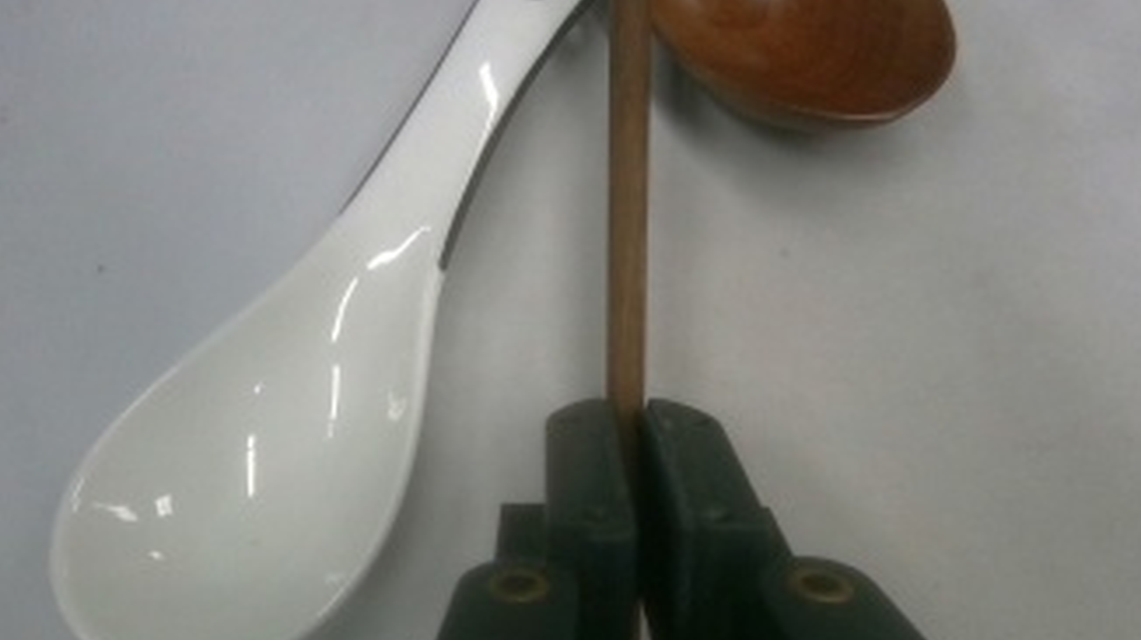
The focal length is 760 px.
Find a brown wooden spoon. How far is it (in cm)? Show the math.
Position in the image: (813, 57)
Edges: (680, 59), (950, 59)
Size in the image = 950 - 680 = 270 px
True size ~ 3.9 cm
Depth = focal length * true size / size in the image = 760 * 3.9 / 270 = 11.0 cm
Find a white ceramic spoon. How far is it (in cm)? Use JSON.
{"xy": [236, 487], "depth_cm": 10.7}
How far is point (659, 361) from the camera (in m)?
0.122
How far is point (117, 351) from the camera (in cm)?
12.5
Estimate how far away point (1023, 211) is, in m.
0.125
